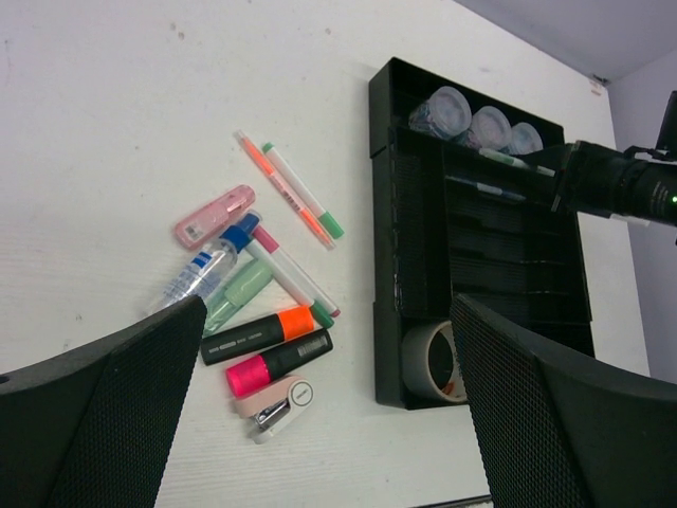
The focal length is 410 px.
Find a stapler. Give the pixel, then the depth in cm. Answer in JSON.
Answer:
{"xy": [277, 403], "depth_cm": 35.9}

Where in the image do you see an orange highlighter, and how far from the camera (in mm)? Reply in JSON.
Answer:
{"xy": [259, 328], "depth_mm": 372}

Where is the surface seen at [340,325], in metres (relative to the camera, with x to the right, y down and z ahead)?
(-0.005, 0.071, 0.428)

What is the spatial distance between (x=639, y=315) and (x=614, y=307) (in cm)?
7.9

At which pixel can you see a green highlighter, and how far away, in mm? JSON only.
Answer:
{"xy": [238, 294], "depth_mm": 372}

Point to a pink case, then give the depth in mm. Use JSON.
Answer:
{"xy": [215, 216], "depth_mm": 374}

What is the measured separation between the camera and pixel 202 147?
1.294ft

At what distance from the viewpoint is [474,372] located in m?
0.123

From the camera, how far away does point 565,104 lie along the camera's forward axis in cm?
73.9

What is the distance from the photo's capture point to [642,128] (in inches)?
31.46

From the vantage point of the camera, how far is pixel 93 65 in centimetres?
36.0

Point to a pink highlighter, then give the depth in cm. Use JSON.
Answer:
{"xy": [277, 363], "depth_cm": 37.1}

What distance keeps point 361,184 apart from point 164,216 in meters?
0.217

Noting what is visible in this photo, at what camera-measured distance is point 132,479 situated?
102 millimetres

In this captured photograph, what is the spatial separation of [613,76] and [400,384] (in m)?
0.843

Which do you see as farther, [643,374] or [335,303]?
[643,374]

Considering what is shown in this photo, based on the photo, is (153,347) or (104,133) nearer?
(153,347)

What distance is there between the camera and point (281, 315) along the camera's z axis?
385 millimetres

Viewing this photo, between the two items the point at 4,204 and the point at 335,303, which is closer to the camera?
the point at 4,204

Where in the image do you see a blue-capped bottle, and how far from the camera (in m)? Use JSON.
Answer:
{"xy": [206, 270], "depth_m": 0.346}

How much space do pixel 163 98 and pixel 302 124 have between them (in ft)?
0.466

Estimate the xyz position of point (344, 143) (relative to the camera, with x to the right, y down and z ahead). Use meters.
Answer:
(-0.001, -0.132, 0.479)

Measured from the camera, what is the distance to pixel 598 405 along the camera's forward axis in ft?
0.204
